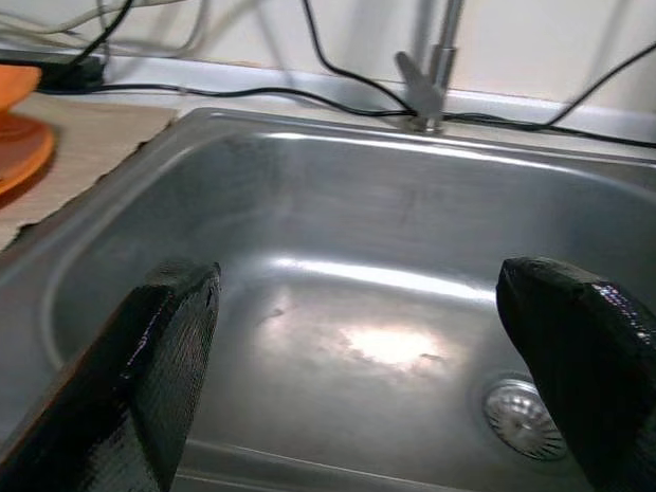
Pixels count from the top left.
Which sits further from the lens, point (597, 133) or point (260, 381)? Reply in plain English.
Measured from the camera, the farther of point (260, 381) and point (597, 133) is point (597, 133).
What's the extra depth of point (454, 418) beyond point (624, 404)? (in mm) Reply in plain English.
Seen from the camera, point (454, 418) lies further off than point (624, 404) by about 342 mm.
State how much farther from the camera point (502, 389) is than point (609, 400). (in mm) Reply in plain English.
The extra depth of point (502, 389) over point (609, 400) is 370 mm.
